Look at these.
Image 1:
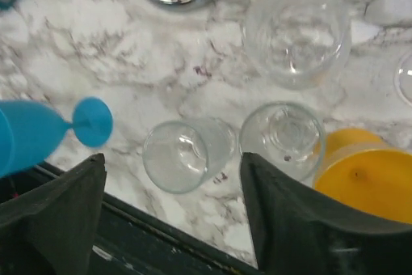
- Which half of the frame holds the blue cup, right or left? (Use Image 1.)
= left
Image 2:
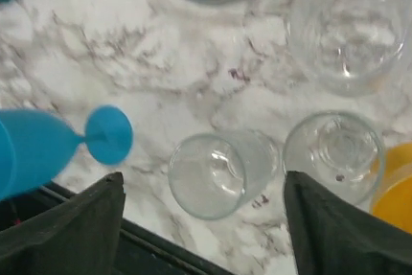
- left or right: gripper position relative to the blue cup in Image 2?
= right
